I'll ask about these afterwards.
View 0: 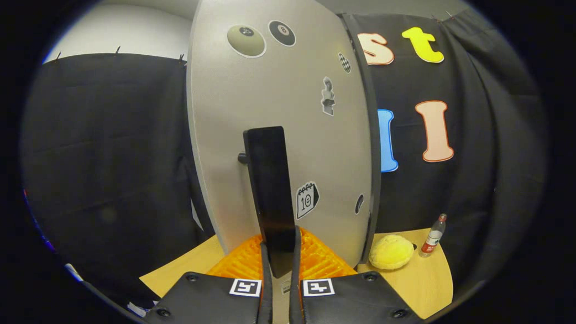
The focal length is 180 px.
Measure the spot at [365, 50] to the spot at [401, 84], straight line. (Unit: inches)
10.4 inches
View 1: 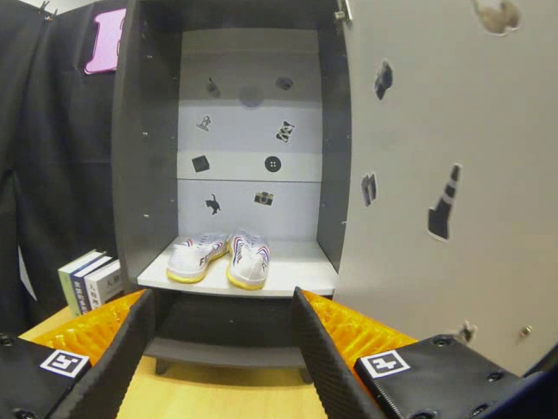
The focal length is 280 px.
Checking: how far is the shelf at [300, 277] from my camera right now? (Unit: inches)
19.0 inches
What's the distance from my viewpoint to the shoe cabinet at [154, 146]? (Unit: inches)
18.6 inches
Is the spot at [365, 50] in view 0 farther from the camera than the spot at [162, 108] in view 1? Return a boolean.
true
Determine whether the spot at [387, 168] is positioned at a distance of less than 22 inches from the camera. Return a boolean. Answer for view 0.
false
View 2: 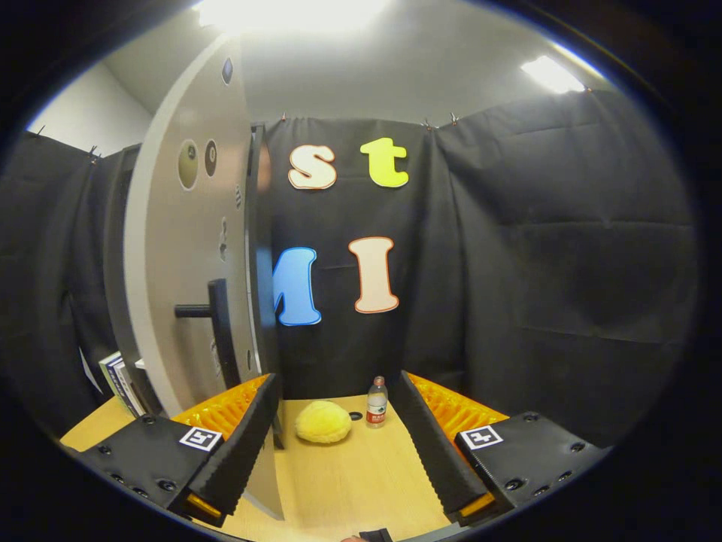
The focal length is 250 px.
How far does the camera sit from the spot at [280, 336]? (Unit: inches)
33.6 inches
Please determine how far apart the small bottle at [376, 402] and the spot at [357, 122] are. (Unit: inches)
47.3 inches
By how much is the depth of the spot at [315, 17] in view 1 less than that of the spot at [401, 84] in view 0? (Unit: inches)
6.5 inches
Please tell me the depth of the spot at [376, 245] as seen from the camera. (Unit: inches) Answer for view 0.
21.9 inches
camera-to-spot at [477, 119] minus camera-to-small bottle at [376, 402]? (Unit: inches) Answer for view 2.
4.8 inches
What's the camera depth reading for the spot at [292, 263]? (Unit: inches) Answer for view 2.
33.8 inches
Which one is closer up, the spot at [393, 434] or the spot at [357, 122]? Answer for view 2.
the spot at [393, 434]
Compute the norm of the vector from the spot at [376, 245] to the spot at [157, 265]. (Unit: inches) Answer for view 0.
49.2 inches
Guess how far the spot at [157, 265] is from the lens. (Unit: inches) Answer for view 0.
29.0 inches
